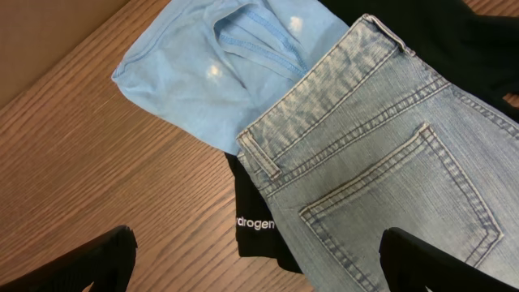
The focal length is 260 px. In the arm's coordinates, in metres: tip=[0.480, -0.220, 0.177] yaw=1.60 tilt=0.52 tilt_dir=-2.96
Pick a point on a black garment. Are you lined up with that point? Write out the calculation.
Black garment: at (260, 240)
Spot straight below the gripper: (271, 197)
Error right in the image ≈ -0.010 m
Error up in the image ≈ -0.044 m
Image right, in the arm's axes = (cos(yaw), sin(yaw)) = (cos(1.60), sin(1.60)) = (-0.029, 1.000)
Image up, in the arm's axes = (-sin(yaw), cos(yaw)) = (-1.000, -0.029)
Move = error right * image right + error up * image up = -0.010 * (-0.029, 1.000) + (-0.044) * (-1.000, -0.029) = (0.044, -0.009) m
Goal = tip + move = (0.480, -0.220) + (0.044, -0.009) = (0.524, -0.229) m
Length of the move = sqrt(0.044^2 + (-0.009)^2) = 0.045 m
Lined up (within 0.02 m)? 0.045 >= 0.02, so no
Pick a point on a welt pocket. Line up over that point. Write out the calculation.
Welt pocket: at (413, 194)
Spot straight below the gripper: (271, 197)
Error right in the image ≈ 0.120 m
Error up in the image ≈ 0.006 m
Image right, in the arm's axes = (cos(yaw), sin(yaw)) = (cos(1.60), sin(1.60)) = (-0.029, 1.000)
Image up, in the arm's axes = (-sin(yaw), cos(yaw)) = (-1.000, -0.029)
Move = error right * image right + error up * image up = 0.120 * (-0.029, 1.000) + 0.006 * (-1.000, -0.029) = (-0.009, 0.120) m
Goal = tip + move = (0.480, -0.220) + (-0.009, 0.120) = (0.471, -0.100) m
Length of the move = sqrt((-0.009)^2 + 0.120^2) = 0.120 m
Lined up before the move (within 0.02 m)? 0.120 >= 0.02, so no
